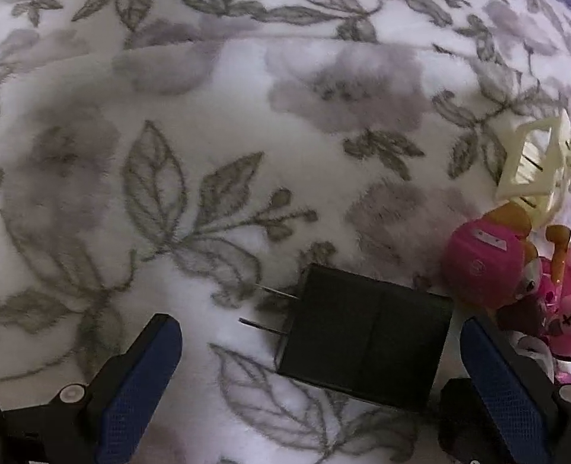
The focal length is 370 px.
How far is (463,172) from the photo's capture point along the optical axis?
0.16 m

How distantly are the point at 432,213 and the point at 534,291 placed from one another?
0.186 ft

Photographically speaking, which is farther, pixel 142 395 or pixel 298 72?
pixel 298 72

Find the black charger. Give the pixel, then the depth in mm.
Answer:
(368, 344), 110 mm

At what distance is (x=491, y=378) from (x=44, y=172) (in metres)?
0.18

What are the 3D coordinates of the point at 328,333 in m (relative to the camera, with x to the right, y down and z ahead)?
(0.013, 0.032, 0.112)

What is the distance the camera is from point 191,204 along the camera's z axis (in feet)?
0.45

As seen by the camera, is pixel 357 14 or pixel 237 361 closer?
pixel 237 361

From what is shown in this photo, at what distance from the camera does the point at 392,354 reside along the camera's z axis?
0.359ft

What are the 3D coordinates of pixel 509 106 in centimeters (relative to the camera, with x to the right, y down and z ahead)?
(12.6, -7.1, 16.9)

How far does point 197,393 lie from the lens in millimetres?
125

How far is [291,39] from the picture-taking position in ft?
0.47

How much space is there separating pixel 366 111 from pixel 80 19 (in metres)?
0.16

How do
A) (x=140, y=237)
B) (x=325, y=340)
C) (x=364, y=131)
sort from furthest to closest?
1. (x=364, y=131)
2. (x=140, y=237)
3. (x=325, y=340)

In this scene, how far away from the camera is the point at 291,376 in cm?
11.1

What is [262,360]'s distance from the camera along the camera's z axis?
0.13 m

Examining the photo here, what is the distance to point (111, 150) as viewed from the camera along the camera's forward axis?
13.6cm

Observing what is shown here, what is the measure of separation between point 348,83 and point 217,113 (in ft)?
0.20
